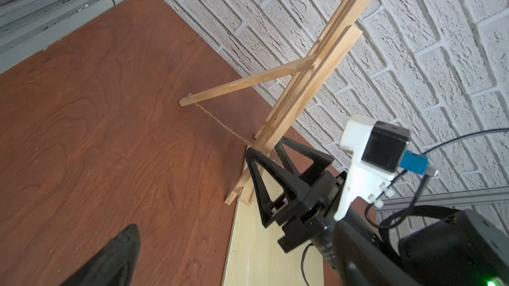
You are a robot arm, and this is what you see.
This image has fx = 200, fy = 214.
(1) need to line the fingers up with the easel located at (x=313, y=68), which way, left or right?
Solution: Right.
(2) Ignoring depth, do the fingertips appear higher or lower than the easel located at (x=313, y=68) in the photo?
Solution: Lower.
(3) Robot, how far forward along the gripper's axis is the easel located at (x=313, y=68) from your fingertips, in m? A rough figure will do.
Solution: 0.19 metres.
